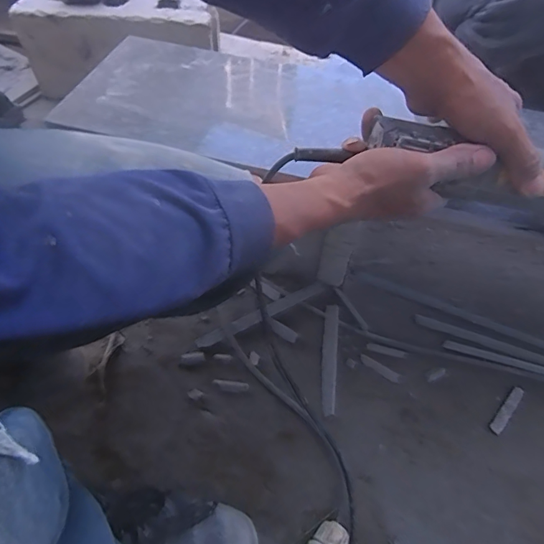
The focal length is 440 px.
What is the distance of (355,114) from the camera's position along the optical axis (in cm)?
55.2

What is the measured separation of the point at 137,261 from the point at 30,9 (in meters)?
0.889

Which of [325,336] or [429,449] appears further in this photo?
[325,336]

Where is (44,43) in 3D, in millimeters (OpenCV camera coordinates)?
(-470, -472, 907)

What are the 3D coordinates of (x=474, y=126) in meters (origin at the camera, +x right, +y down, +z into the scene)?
(0.167, -0.120, 0.361)

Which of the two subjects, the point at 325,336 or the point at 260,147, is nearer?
the point at 260,147

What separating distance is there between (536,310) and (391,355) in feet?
0.862

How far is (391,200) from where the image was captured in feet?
1.160

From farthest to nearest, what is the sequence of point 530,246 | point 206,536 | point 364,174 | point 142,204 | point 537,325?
1. point 530,246
2. point 537,325
3. point 206,536
4. point 364,174
5. point 142,204

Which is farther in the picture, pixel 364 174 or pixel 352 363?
pixel 352 363

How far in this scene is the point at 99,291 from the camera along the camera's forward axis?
0.785ft

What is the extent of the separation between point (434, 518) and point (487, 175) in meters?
0.394

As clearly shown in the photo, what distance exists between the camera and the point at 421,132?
0.373 m

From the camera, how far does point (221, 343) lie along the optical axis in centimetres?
62.6

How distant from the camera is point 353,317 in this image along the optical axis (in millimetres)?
650

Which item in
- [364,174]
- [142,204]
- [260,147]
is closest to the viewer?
[142,204]

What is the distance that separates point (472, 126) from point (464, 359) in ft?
1.244

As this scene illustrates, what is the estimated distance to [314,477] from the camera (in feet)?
1.744

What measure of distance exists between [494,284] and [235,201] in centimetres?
56.5

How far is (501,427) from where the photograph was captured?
573 millimetres

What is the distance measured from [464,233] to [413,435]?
38.2 cm

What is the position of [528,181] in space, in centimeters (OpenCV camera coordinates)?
(21.6, -7.6, 37.0)

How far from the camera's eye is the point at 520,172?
36.7cm
